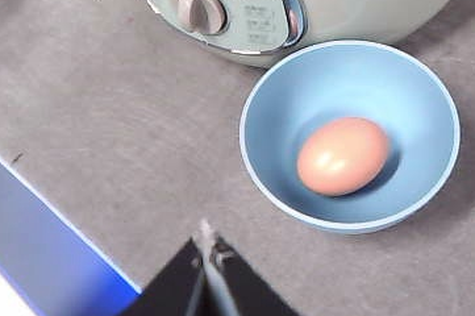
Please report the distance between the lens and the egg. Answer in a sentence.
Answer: The egg lies at roughly 341 mm from the camera.
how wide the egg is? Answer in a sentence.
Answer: For the egg, the width is 57 mm.
